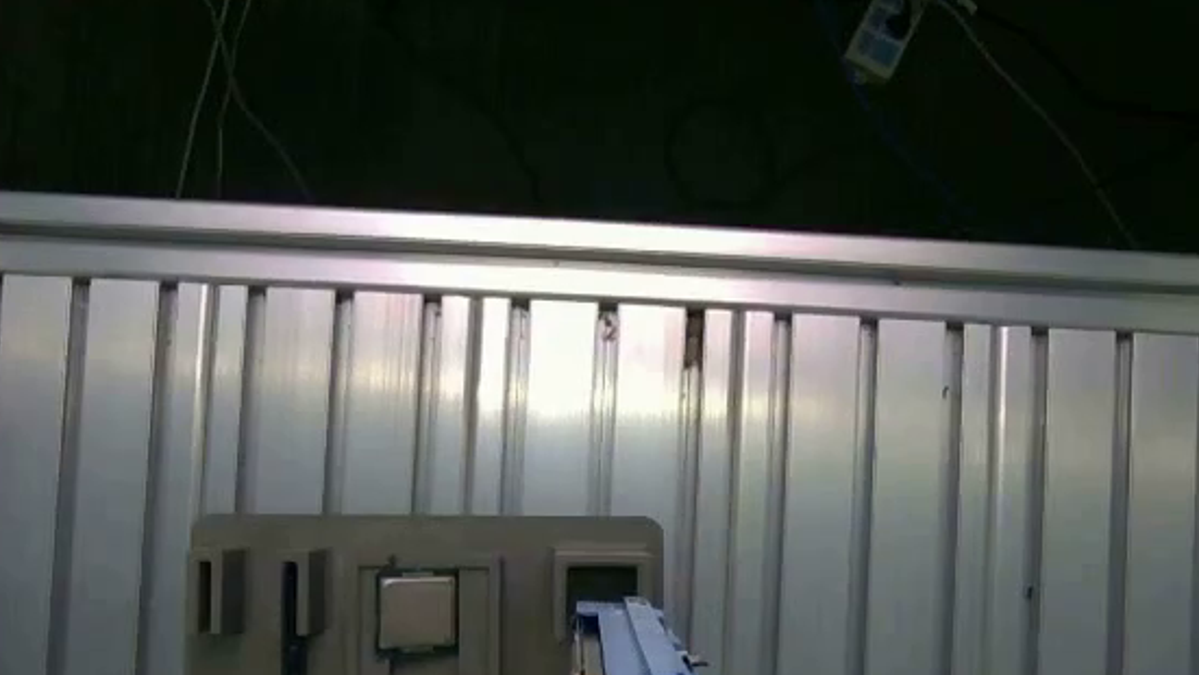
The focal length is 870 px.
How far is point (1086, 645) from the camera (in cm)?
39.4
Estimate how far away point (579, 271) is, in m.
0.396
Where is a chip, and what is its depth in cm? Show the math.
Pixel: (414, 612)
Edge pixels: (416, 573), (416, 652)
Apparent size = 652 - 573 = 79 px
Physical size ~ 3.4 cm
Depth = focal length * physical size / apparent size = 870 * 3.4 / 79 = 37.4 cm
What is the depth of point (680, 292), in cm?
39.5
